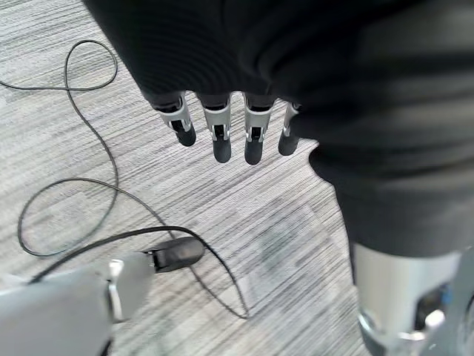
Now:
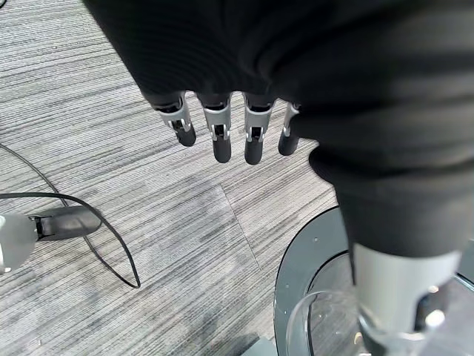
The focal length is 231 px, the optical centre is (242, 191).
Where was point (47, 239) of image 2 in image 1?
[162, 270]
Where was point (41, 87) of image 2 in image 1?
[147, 138]
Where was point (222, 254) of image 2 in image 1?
[321, 279]
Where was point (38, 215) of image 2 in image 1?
[154, 248]
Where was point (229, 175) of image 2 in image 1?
[316, 192]
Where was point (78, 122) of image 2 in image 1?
[178, 163]
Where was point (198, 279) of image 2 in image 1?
[300, 310]
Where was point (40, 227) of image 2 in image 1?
[156, 260]
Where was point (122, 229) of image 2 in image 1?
[222, 257]
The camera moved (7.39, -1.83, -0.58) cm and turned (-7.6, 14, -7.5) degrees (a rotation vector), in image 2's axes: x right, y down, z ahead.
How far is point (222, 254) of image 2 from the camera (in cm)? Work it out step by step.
Same point in image 1: (321, 279)
Lens distortion: small
Without the rotation = (321, 279) rotated by (7.6, -14, 7.5) degrees = (251, 247)
Disparity in x = 251 - 222 = 29 px
Pixels from centre = 251 - 242 = 9 px
Depth = (focal length * move right - pixels from centre * move ahead) / disparity = (231 * 7.39 - 9 * (-0.58)) / 29 = (1707.09 - (-5.22)) / 29 = 1712.31 / 29 = 59.0 cm
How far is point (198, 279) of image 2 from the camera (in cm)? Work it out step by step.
Same point in image 1: (300, 310)
Lens distortion: small
Without the rotation = (300, 310) rotated by (7.6, -14, 7.5) degrees = (228, 274)
Disparity in x = 228 - 198 = 30 px
Pixels from centre = 228 - 242 = -14 px
Depth = (focal length * move right - pixels from centre * move ahead) / disparity = (231 * 7.39 - (-14) * (-0.58)) / 30 = (1707.09 - 8.12) / 30 = 1698.97 / 30 = 56.6 cm
